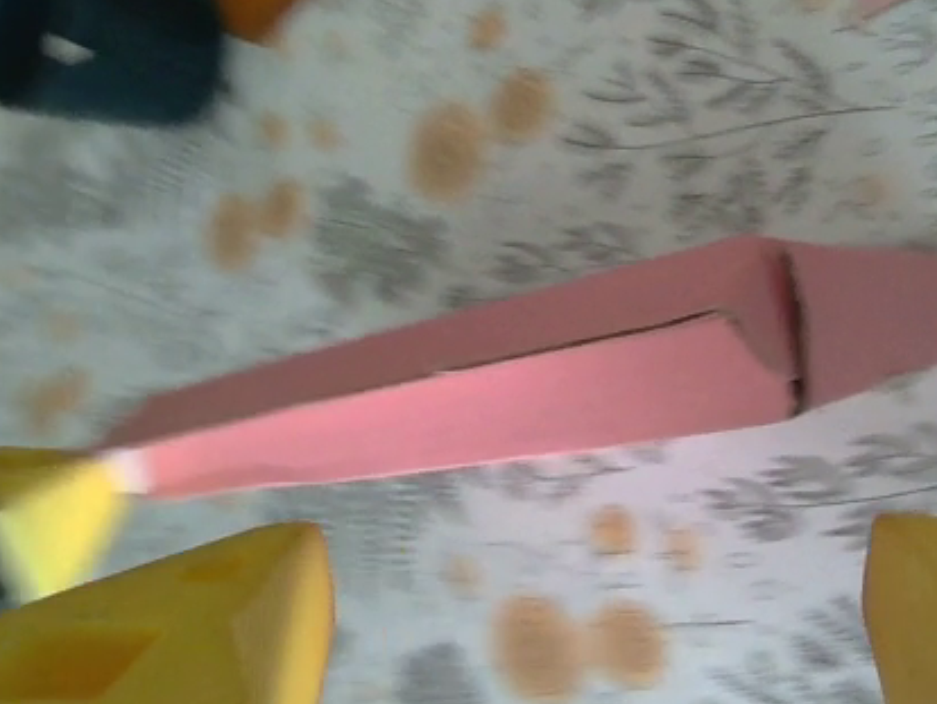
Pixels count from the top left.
If the gripper closed right now aiming at the blue mug, on which side of the blue mug, from the camera's view, would the gripper close, right or left?
Right.
Suppose the blue mug moved straight down the image without any sideways drift. Would it end up in the right half of the frame?
No.
